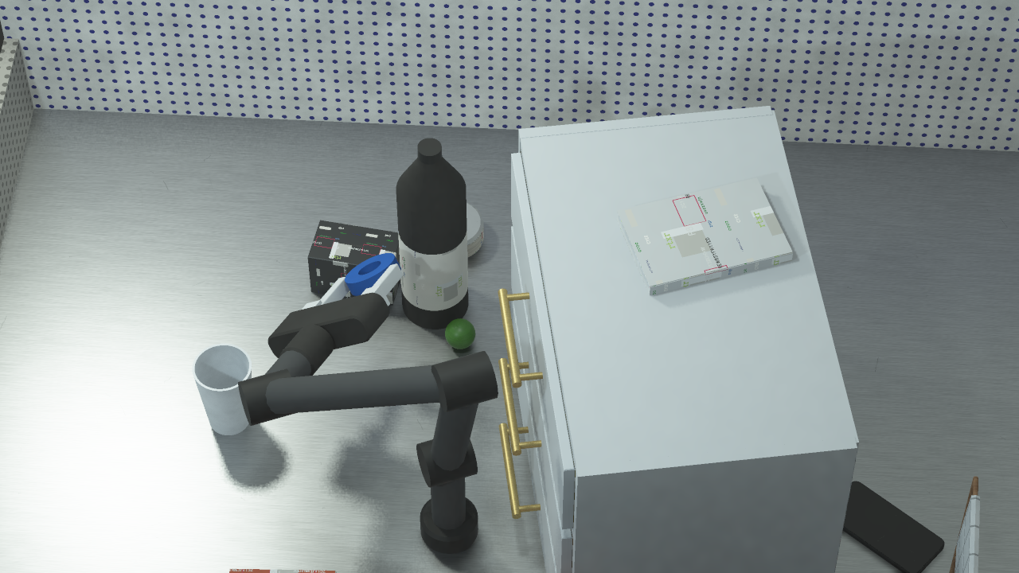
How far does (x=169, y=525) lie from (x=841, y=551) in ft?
2.722

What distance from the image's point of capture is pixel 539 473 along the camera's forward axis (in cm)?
304.2

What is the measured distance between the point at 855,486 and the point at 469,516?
19.15 inches

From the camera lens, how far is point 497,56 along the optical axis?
3.447 meters

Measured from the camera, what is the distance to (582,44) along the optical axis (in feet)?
11.217

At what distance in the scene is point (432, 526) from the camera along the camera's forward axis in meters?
3.106

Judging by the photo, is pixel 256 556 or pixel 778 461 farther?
pixel 256 556

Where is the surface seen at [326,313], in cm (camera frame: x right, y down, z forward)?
(-22.3, 3.3, 309.6)

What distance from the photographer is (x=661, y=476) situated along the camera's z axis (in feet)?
8.891

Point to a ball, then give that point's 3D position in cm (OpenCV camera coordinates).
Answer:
[460,333], at (-6.3, 6.1, 329.0)

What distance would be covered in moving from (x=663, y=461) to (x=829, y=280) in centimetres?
76.1

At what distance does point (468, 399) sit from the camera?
2.759 meters

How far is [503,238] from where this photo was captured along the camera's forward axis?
343.6cm

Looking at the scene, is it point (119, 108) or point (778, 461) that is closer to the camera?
point (778, 461)

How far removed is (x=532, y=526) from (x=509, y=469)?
0.090 meters

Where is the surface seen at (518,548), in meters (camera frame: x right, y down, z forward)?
(0.011, 0.323, 3.127)

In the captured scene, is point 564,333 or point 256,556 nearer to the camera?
point 564,333

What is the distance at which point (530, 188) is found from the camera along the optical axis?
115.86 inches
